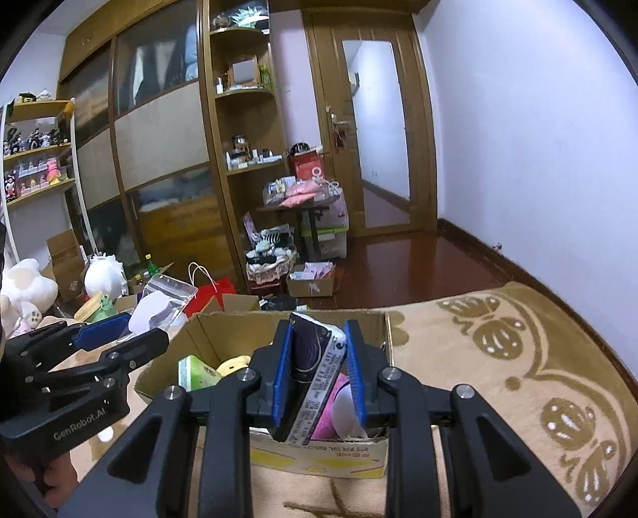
How far does the surface at x=504, y=168 lie from the point of view of this shot?
Answer: 102cm
Of the two, the surface at x=173, y=193 and the surface at x=244, y=309, which one is farther back?
Answer: The surface at x=173, y=193
Give me the range from the camera to the surface at x=181, y=239.
Answer: 136cm
